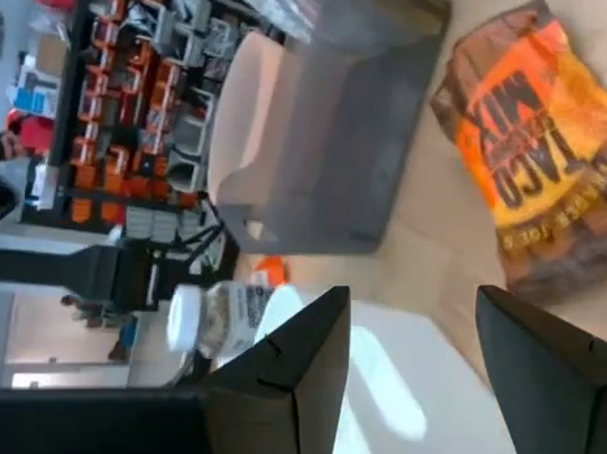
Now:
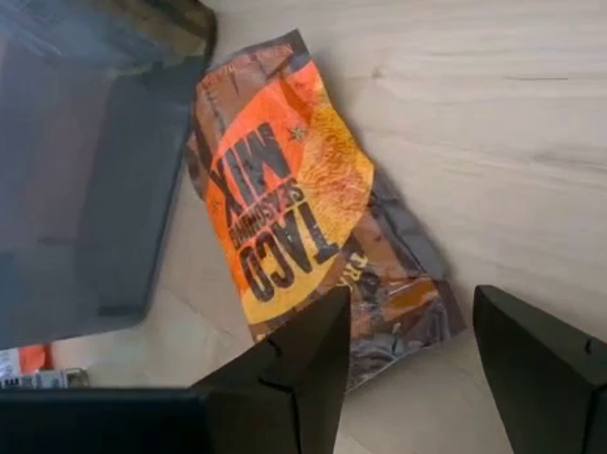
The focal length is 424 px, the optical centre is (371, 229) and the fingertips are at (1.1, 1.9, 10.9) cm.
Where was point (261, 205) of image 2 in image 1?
[516, 133]
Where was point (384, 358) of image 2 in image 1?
out of view
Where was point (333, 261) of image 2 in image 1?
[581, 173]
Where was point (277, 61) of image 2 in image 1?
[525, 23]
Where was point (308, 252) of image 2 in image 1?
[558, 167]
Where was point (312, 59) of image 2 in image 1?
[556, 18]
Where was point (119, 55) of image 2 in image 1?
[373, 39]
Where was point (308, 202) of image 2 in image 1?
[559, 128]
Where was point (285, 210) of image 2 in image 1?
[538, 136]
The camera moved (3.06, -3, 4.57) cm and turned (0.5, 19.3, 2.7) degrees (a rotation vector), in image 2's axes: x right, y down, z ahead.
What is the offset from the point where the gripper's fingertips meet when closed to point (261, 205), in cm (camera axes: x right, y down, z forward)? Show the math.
Same point in image 1: (516, 133)
Lens distortion: small
Without the rotation = (516, 133) rotated by (-0.5, -19.3, -2.7) degrees = (364, 139)
Shift in x = 364 - 261 = 103 px
Pixels from centre = 364 - 371 = -7 px
Depth = (focal length × move right - pixels from centre × move ahead) / shift = (424 × 3.06 - (-7) × 4.57) / 103 = (1297.44 - (-31.99)) / 103 = 1329.43 / 103 = 12.9 cm
Right of the camera = (x - centre x) × depth / focal length = (261 - 371) × 12.9 / 424 = -3.3 cm
Down from the camera = (y - centre y) × depth / focal length = (205 - 229) × 12.9 / 424 = -0.7 cm
Offset = (right, down, depth) - fingertips = (-3.3, -0.7, 12.9) - (1.1, 1.9, 10.9) = (-4.4, -2.6, 2.0) cm
Between the fingers? no
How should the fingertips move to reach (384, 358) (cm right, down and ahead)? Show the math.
Same point in image 1: out of view, so can't triangulate
Estimated depth ≈ 11.2 cm
Right of the camera = (x - centre x) × depth / focal length = (384 - 371) × 11.2 / 424 = 0.3 cm
Down from the camera = (y - centre y) × depth / focal length = (358 - 229) × 11.2 / 424 = 3.4 cm
Offset = (right, down, depth) - fingertips = (0.3, 3.4, 11.2) - (1.1, 1.9, 10.9) = (-0.8, 1.5, 0.3) cm
Between the fingers? maybe
